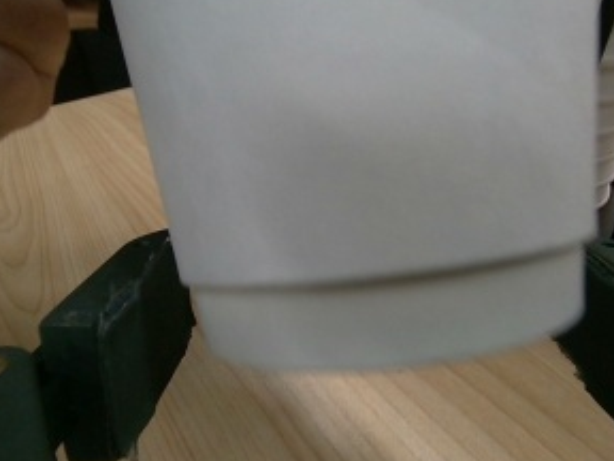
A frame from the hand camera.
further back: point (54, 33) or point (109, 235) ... Point (109, 235).
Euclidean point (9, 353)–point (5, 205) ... 256 millimeters.
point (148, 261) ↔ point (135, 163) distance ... 253 millimeters.
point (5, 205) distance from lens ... 279 millimeters.
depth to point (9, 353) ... 65 millimeters.
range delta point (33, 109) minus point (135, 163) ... -187 millimeters.
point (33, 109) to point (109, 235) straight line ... 132 millimeters.
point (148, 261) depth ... 80 millimeters.
